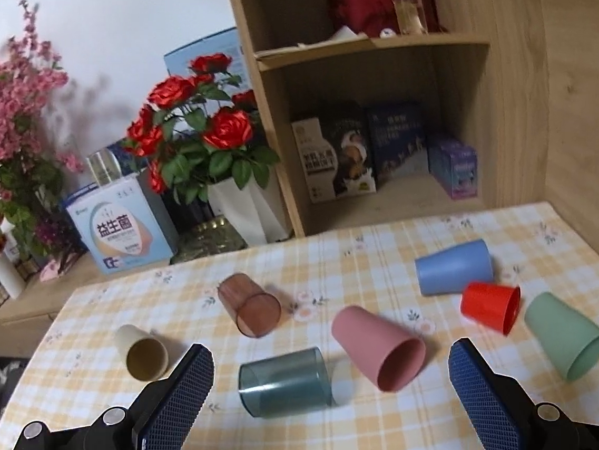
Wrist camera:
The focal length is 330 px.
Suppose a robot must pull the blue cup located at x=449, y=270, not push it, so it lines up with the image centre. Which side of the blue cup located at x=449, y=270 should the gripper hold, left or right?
left
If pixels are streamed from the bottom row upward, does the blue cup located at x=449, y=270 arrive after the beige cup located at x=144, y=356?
yes
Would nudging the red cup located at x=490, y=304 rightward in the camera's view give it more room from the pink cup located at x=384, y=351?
yes
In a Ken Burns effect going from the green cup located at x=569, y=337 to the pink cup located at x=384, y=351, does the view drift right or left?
left
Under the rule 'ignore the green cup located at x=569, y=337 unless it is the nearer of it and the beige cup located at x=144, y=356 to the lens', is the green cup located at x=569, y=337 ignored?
no
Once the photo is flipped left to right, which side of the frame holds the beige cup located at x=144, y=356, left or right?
right
